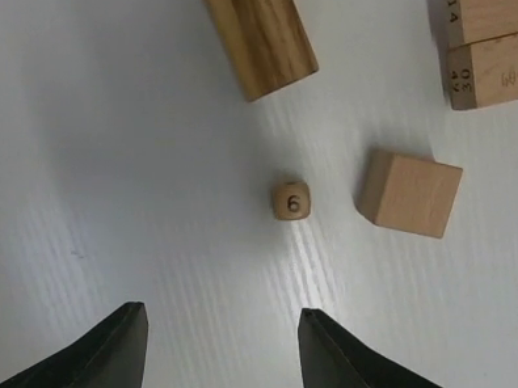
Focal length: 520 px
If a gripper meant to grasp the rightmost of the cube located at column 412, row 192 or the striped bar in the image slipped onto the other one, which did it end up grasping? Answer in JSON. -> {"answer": "the striped bar"}
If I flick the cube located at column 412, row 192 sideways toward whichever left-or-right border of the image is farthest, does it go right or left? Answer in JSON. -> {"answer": "left"}
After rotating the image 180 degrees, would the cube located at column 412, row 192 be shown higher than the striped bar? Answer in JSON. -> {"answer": "yes"}
